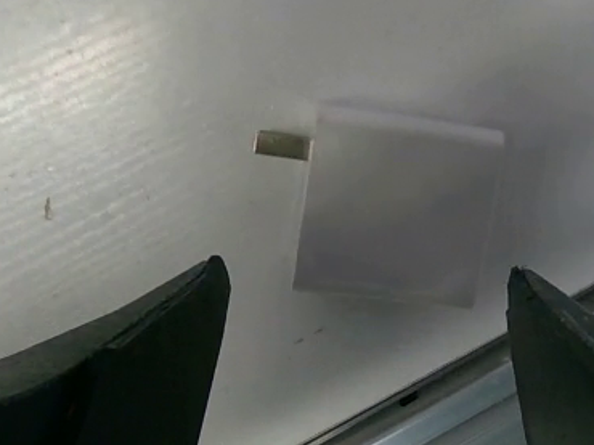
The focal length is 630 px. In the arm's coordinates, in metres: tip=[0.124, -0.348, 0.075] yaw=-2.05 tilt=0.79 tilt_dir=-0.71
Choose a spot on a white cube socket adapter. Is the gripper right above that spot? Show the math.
White cube socket adapter: pixel (402, 188)
Where the gripper would land: (345, 252)
Gap right in the image ≈ 0.016 m
Gap up in the image ≈ 0.019 m
Image right, in the arm's axes = (cos(yaw), sin(yaw)) = (cos(-2.05), sin(-2.05)) = (-0.461, -0.887)
Image up, in the arm's axes = (-sin(yaw), cos(yaw)) = (0.887, -0.461)
Move = gap right × image right + gap up × image up = 0.016 × (-0.461, -0.887) + 0.019 × (0.887, -0.461) = (0.009, -0.023) m
Target = tip + move = (0.124, -0.348) + (0.009, -0.023) = (0.133, -0.371) m
Distance to move = √(0.009² + (-0.023)²) = 0.025 m
Lined up (within 0.02 m)? 0.025 ≥ 0.02, so no
